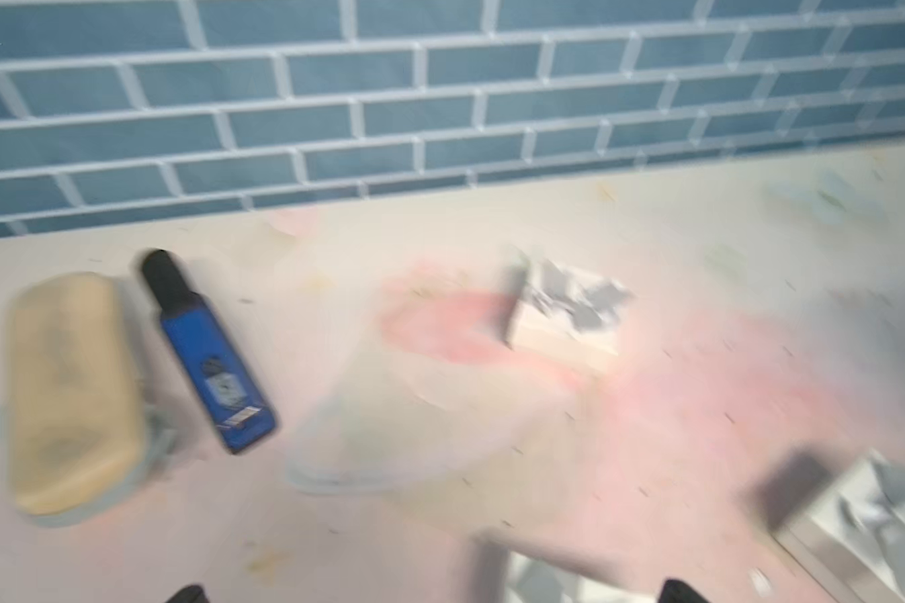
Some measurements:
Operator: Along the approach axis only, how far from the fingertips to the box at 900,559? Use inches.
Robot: about 3.7 inches
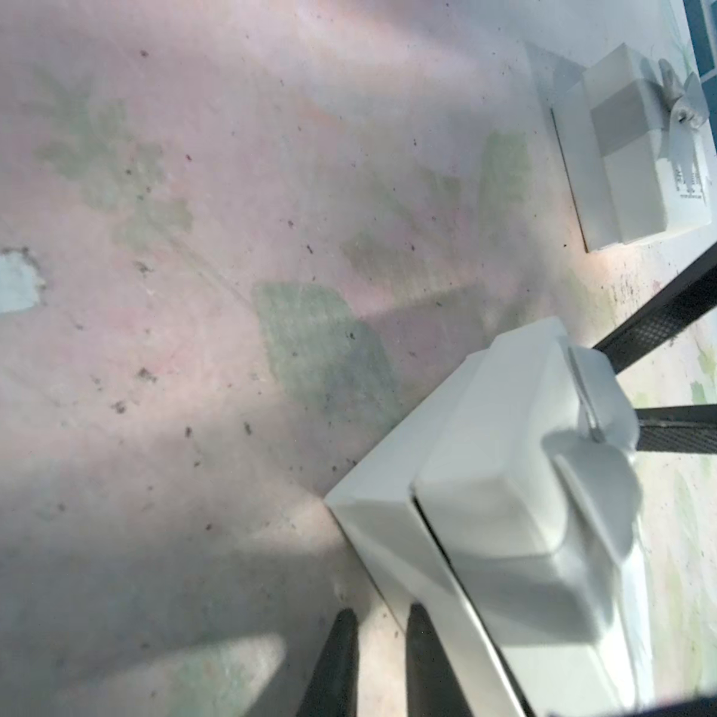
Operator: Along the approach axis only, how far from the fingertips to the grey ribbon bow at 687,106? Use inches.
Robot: about 5.8 inches
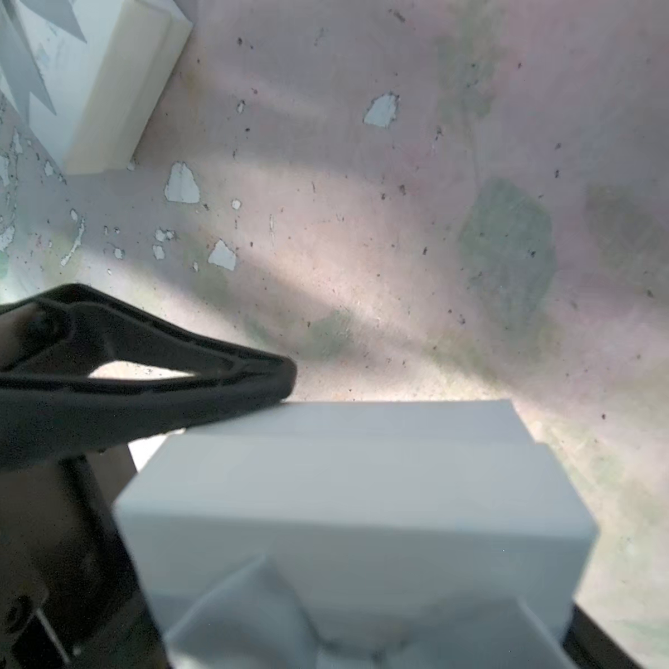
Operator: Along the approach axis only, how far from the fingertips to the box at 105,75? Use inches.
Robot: about 4.0 inches
